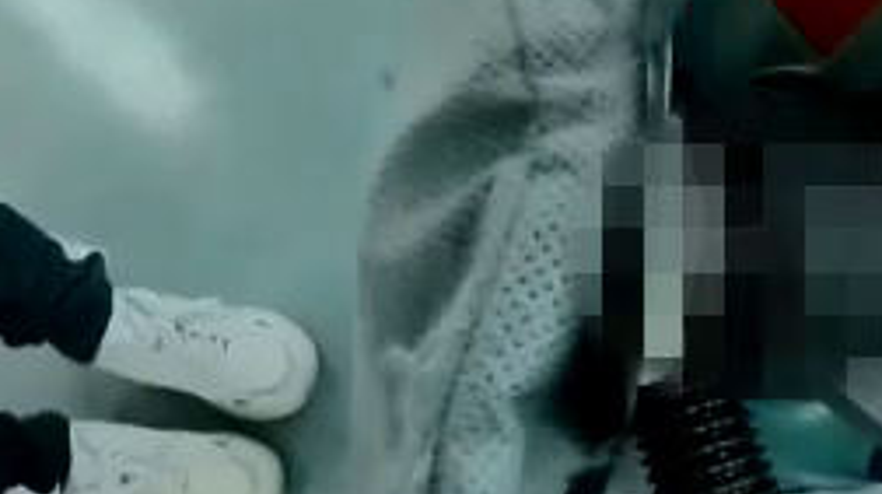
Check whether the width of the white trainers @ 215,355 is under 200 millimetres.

yep

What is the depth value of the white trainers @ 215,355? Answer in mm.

That's 442 millimetres.

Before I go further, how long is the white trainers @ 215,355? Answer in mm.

around 183 millimetres

